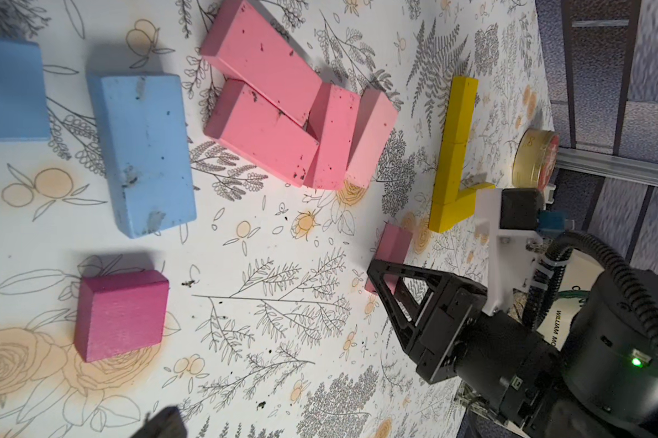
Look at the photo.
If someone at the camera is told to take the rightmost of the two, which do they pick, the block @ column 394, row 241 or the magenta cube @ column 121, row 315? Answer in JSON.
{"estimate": "the block"}

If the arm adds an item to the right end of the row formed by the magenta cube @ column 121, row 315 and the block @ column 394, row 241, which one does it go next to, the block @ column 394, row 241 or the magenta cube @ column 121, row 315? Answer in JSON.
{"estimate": "the block"}

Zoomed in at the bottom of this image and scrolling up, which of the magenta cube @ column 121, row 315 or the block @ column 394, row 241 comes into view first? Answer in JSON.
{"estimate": "the magenta cube"}

